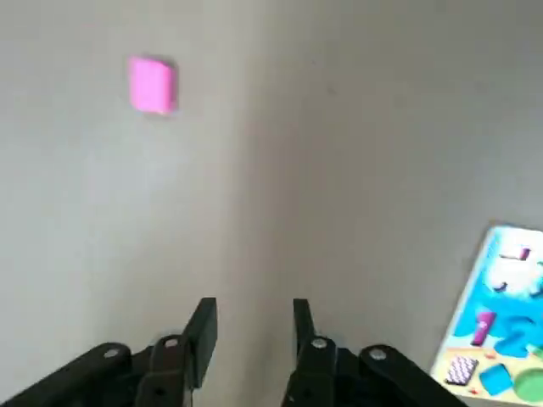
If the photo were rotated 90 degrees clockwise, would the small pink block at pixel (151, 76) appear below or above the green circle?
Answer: above
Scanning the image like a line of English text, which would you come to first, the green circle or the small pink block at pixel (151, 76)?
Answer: the small pink block
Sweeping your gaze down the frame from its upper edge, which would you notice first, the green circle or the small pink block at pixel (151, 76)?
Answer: the small pink block
